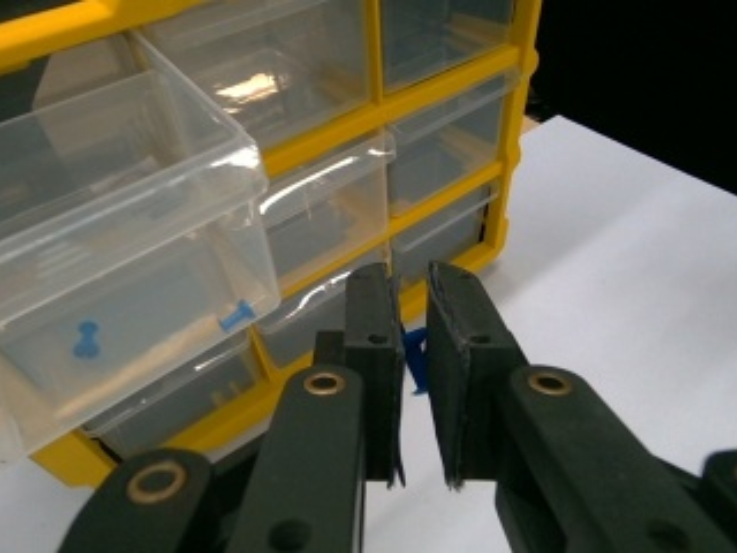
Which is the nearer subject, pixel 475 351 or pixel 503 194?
pixel 475 351

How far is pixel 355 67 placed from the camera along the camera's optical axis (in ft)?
0.91

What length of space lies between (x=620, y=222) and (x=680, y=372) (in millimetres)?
182

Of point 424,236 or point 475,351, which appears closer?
point 475,351

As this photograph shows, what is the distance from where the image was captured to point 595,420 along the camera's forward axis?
6.4 centimetres

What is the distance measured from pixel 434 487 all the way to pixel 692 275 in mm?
321

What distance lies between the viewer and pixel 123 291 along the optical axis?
0.16 metres

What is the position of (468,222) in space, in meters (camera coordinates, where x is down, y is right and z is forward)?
(-0.049, 0.090, 0.454)

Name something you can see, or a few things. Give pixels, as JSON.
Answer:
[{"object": "small blue pushpin", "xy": [418, 358]}]

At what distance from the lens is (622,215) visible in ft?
1.76

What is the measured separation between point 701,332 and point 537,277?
0.464 feet

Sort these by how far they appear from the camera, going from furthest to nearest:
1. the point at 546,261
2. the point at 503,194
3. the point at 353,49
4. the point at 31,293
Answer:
the point at 546,261
the point at 503,194
the point at 353,49
the point at 31,293

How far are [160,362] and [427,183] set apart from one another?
24.6cm

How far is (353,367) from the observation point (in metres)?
0.08

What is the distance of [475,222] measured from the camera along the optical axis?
1.511 feet

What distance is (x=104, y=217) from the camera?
0.418 feet

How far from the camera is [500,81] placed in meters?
0.35

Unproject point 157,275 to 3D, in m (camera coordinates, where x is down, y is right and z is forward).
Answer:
(0.000, -0.070, 0.164)
